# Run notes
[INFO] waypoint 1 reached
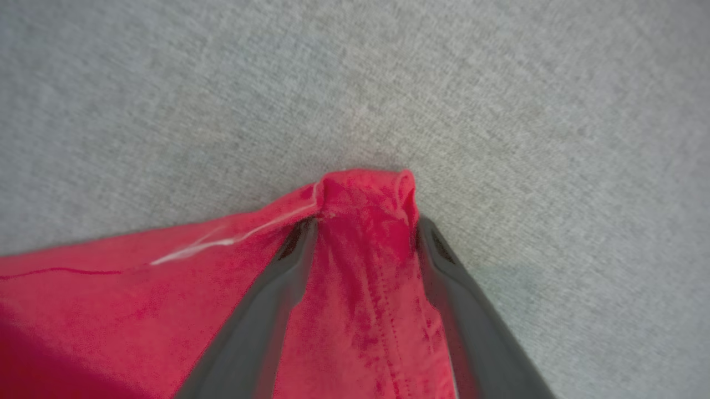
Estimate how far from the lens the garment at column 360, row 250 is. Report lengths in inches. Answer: ~3.9 in
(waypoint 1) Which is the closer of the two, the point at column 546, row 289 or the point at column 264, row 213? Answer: the point at column 264, row 213
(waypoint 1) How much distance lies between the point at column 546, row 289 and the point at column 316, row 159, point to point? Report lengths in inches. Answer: ~4.3 in
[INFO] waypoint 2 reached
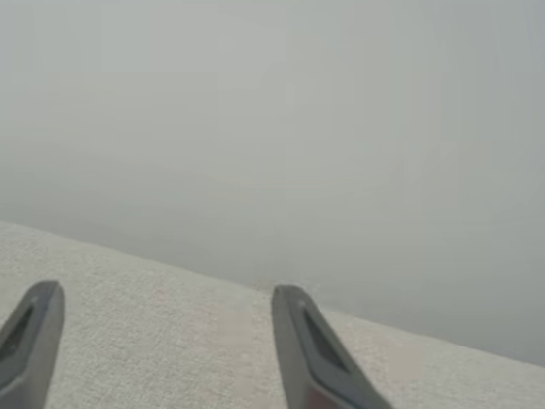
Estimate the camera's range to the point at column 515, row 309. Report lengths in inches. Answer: ~24.1 in
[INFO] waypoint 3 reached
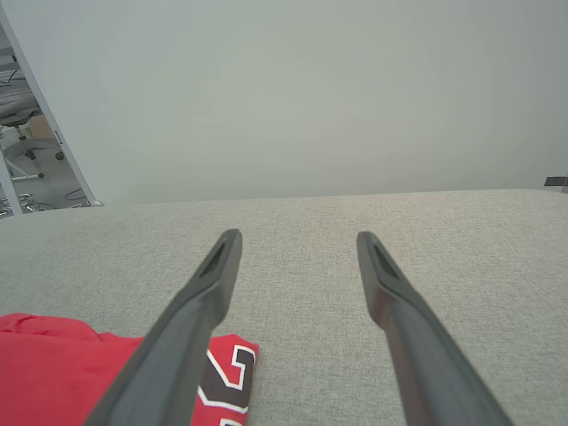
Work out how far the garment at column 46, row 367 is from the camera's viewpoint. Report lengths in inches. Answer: ~7.8 in
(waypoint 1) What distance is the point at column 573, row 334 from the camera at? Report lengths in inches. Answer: ~4.8 in
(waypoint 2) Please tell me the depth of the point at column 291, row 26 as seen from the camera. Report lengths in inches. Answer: ~21.3 in
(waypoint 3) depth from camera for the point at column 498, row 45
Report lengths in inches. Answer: ~18.2 in
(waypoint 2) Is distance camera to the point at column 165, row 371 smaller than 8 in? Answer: no
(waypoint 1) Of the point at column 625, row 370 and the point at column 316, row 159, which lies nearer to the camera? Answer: the point at column 316, row 159
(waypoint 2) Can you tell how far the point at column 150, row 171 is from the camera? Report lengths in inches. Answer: ~26.1 in
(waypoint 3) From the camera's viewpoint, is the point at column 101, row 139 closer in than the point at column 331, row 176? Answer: no
